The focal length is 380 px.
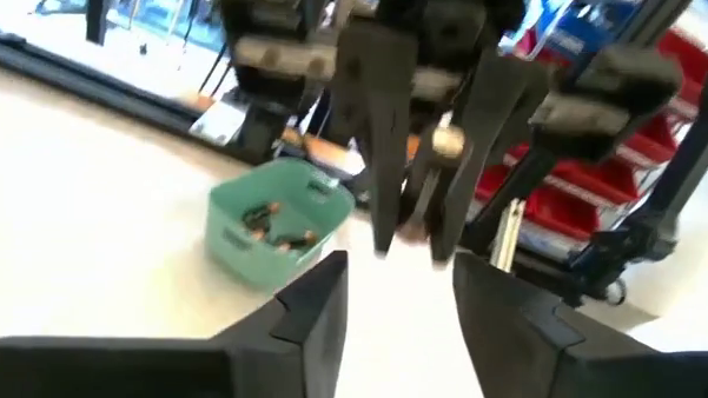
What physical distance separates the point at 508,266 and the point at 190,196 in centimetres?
41.8

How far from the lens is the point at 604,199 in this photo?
2.18 metres

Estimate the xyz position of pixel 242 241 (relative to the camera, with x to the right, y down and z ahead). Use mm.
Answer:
(-99, 38, 336)

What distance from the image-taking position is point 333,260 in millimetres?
97

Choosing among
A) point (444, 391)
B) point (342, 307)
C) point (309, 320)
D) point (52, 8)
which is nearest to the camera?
point (309, 320)

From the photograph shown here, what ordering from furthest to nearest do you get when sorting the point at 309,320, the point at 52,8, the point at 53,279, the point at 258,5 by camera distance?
the point at 52,8
the point at 53,279
the point at 258,5
the point at 309,320

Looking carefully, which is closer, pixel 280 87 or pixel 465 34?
pixel 465 34

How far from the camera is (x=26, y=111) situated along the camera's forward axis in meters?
0.41

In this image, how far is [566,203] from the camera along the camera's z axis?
2.27 metres

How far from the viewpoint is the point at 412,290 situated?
1.486 ft

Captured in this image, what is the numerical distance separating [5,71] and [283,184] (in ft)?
1.17

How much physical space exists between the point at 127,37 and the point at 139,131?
2.34 m

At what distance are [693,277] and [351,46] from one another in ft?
10.10

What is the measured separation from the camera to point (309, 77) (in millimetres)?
166

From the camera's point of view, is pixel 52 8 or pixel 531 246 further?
pixel 52 8

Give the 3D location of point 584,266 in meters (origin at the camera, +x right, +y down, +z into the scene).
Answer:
(0.398, 0.117, 0.650)

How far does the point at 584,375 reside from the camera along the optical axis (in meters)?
0.05

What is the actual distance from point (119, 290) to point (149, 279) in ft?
0.07

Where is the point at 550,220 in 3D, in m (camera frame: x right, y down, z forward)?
(1.108, 0.123, 2.132)

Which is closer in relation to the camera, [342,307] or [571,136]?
[342,307]

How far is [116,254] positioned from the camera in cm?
31.9

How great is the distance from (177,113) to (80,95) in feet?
0.36

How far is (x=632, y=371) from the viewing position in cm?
4.3
